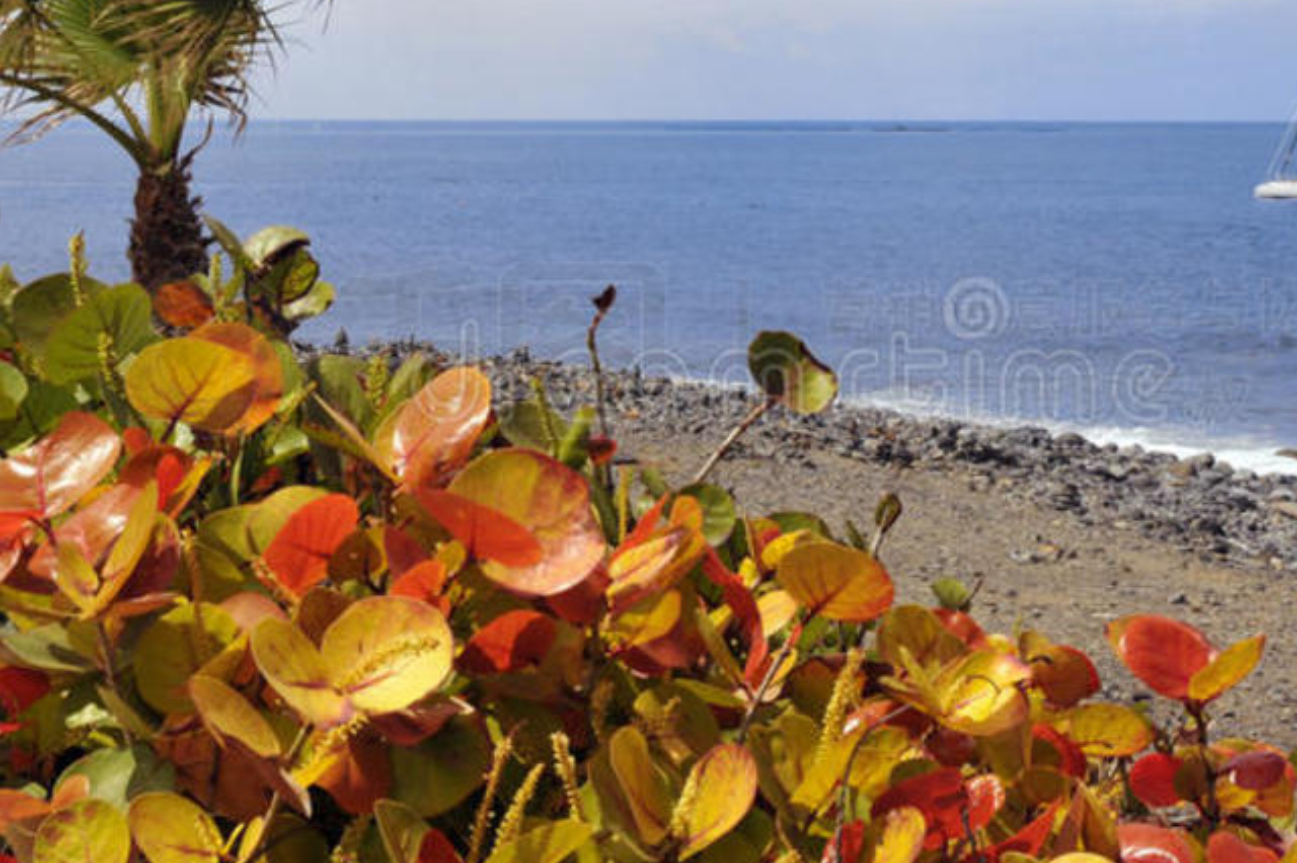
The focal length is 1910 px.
Does the round leaf near (x=540, y=517) stretch wider than 0.2 ft?
=> yes
Please tell me the depth of the round leaf near (x=540, y=517) as seen from the camera. Answer in feet. Tell me briefly.
=> The depth is 5.9 ft.
